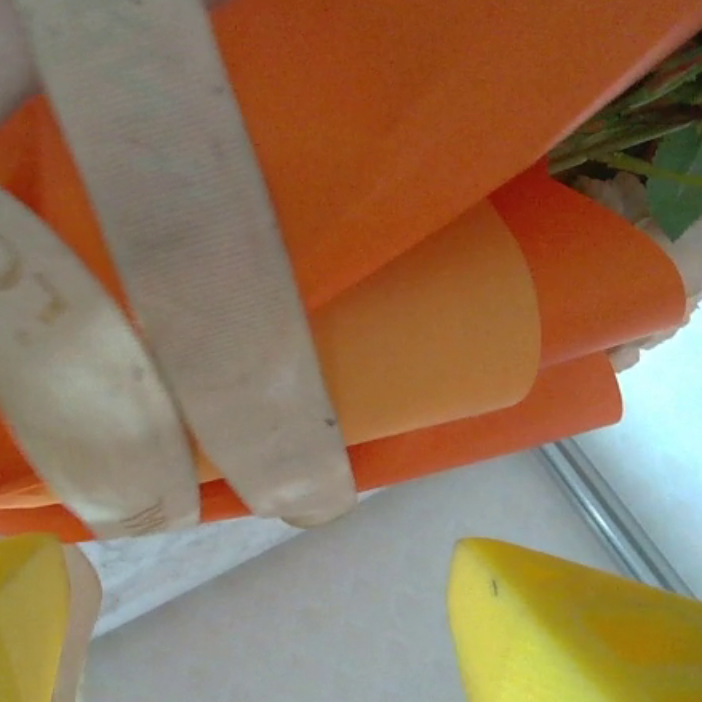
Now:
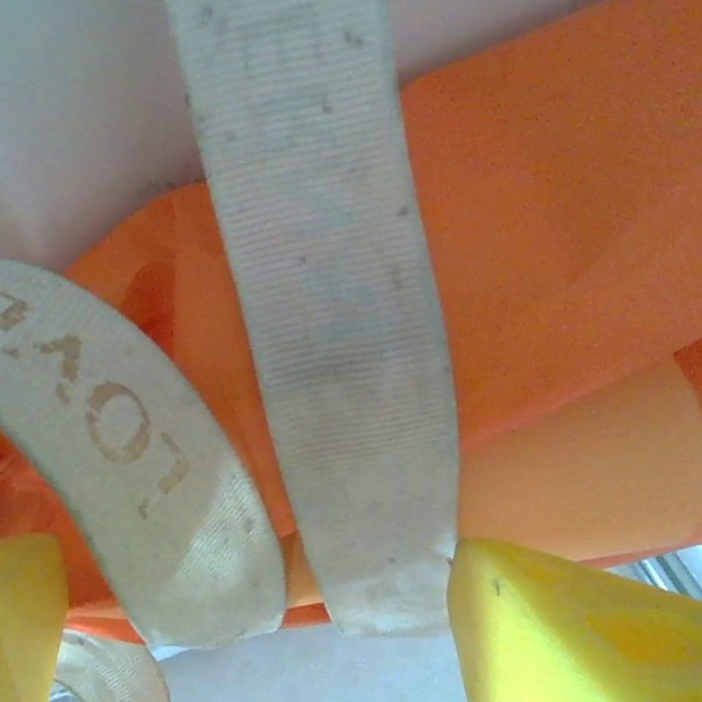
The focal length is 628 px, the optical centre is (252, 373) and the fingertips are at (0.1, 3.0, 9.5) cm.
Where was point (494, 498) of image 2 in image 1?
[354, 360]
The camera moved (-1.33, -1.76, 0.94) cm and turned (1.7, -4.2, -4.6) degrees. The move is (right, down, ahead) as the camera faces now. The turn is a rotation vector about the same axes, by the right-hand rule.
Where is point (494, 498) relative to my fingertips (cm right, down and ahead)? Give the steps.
In image 1: (354, 360)
Lens distortion: small
With the camera's turn undone = (354, 360) rotated by (-1.7, 4.2, 4.6) degrees = (402, 389)
Parallax in y = 389 - 498 = -109 px
Pixels from centre = 389 - 373 = 16 px
Depth = (focal length * move down - pixels from centre * move ahead) / parallax = (628 * (-1.76) - 16 * 0.94) / (-109) = (-1105.28 - 15.04) / (-109) = -1120.32 / (-109) = 10.3 cm
Right of the camera = (x - centre x) * depth / focal length = (494 - 252) * 10.3 / 628 = 4.0 cm
Down from the camera = (y - centre y) * depth / focal length = (498 - 373) * 10.3 / 628 = 2.1 cm
Offset = (right, down, depth) - fingertips = (4.0, 2.1, 10.3) - (0.1, 3.0, 9.5) = (3.9, -0.9, 0.8) cm
Would closing now pinch that exact spot? maybe
